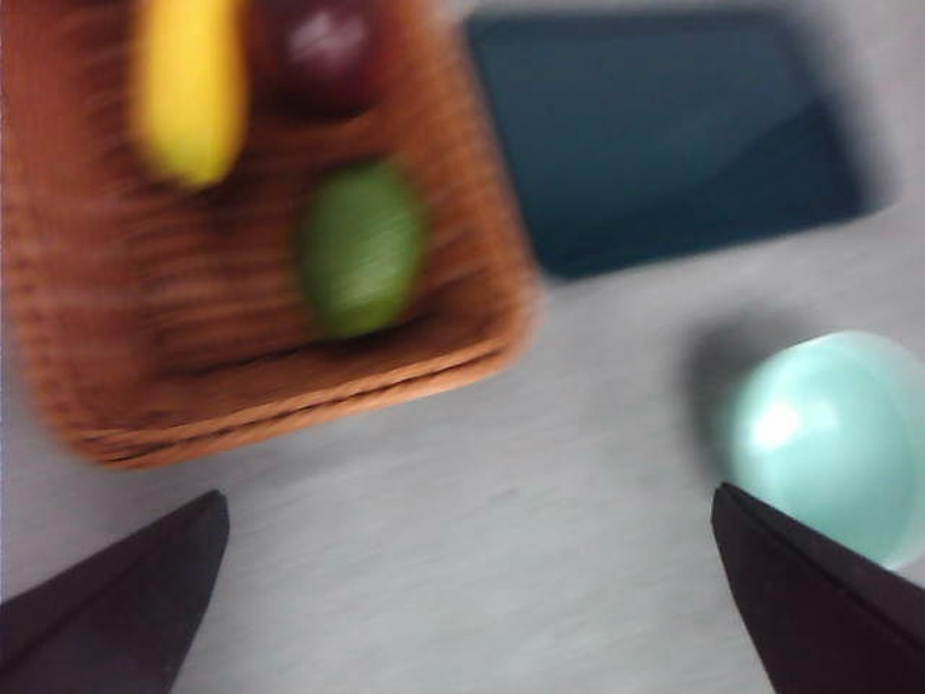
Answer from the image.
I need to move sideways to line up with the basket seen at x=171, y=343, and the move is 5.3 in to the left.
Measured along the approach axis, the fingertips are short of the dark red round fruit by 7.8 in.
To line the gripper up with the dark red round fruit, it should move 2.6 in to the left and 3.6 in up.
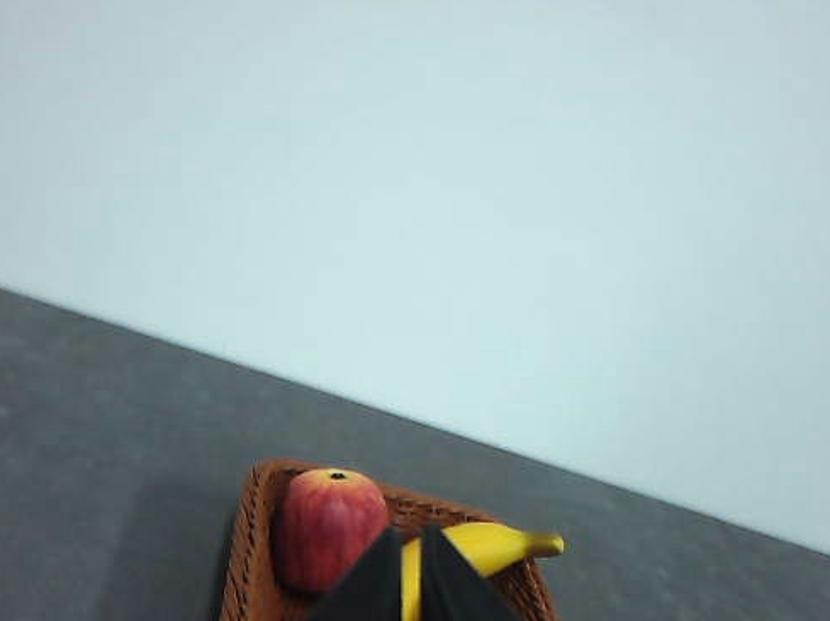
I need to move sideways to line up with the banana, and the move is 1.9 in to the right.
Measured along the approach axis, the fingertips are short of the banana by 12.3 in.
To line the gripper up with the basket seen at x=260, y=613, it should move 3.2 in to the left and 7.6 in down.
